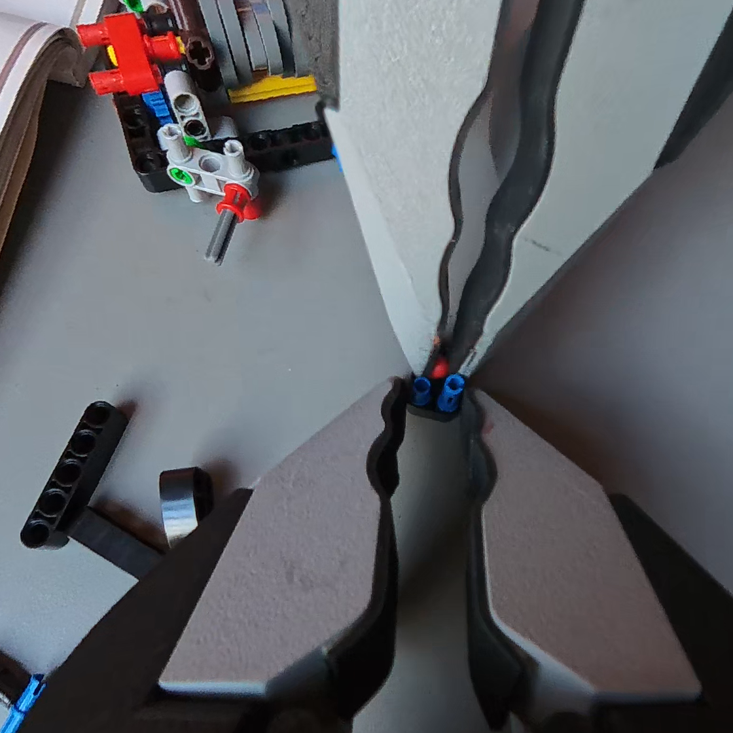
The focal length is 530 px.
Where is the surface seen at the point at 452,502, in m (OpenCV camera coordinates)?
(0.025, 0.039, 0.142)

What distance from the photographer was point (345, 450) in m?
0.105

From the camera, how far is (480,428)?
112 mm

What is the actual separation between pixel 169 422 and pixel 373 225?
3.29 inches

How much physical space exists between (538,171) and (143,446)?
0.121 m

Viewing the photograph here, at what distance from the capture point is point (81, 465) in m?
0.142

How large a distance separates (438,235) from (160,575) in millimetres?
77

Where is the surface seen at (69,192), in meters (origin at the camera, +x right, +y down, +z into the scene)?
(-0.087, -0.050, 0.182)

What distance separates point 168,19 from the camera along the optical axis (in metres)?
0.172

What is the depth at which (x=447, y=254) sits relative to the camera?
11.0 centimetres

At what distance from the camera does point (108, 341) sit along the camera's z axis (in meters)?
0.163

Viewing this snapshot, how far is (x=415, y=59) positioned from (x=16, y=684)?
0.159 m

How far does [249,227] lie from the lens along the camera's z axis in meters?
0.176

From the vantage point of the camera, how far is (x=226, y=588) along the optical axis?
7.6 cm

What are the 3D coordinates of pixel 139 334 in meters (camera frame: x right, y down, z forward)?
(-0.063, -0.007, 0.164)

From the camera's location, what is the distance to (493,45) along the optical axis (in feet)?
0.290
